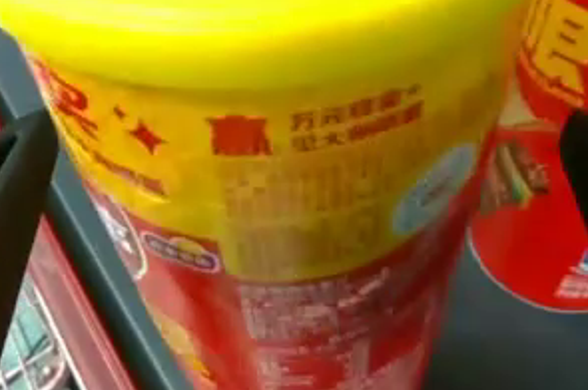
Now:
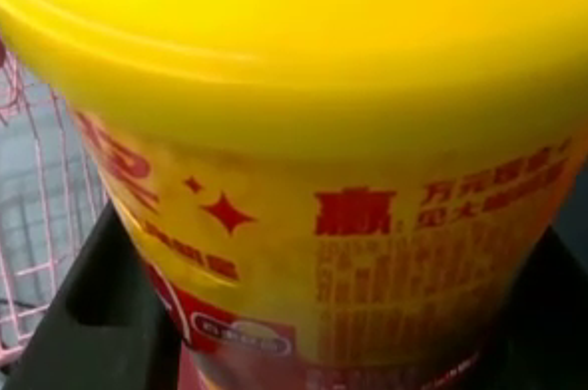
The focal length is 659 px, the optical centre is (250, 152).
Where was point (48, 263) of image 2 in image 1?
out of view
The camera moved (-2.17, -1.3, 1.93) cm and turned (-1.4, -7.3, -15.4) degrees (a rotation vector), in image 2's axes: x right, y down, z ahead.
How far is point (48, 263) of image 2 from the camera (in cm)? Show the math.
Match in image 1: out of view, so can't triangulate
Estimated depth: about 130.5 cm
